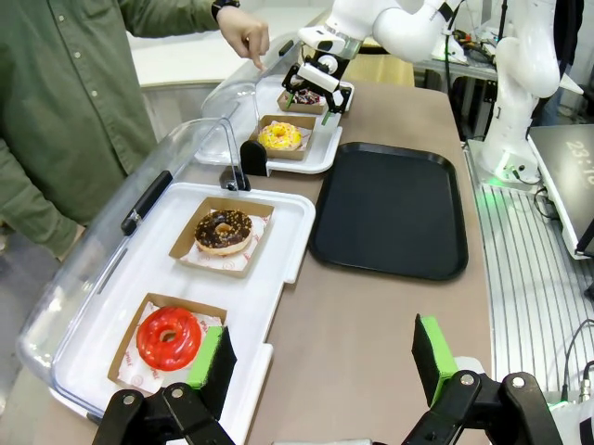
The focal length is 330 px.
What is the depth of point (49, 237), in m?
0.47
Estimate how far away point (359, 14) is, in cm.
52.7
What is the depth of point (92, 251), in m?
0.30
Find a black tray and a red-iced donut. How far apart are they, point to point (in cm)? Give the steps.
Black tray: pixel (391, 218), depth ≈ 57.4 cm
Red-iced donut: pixel (170, 336), depth ≈ 40.8 cm
Difference in the image plane ≈ 37.0 cm
Depth difference = 57.4 - 40.8 = 16.6 cm
Total distance = √(difference in the image plane² + depth difference²) = √(37.0² + 16.6²) = 40.6 cm
